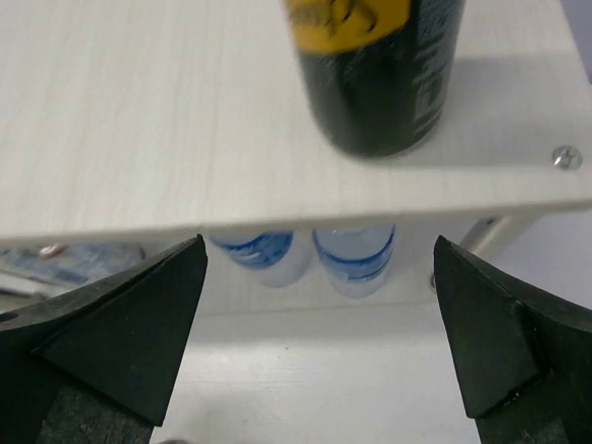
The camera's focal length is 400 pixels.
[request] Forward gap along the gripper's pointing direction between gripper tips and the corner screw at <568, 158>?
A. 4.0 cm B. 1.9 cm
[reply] A
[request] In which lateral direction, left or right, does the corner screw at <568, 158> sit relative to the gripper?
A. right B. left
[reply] A
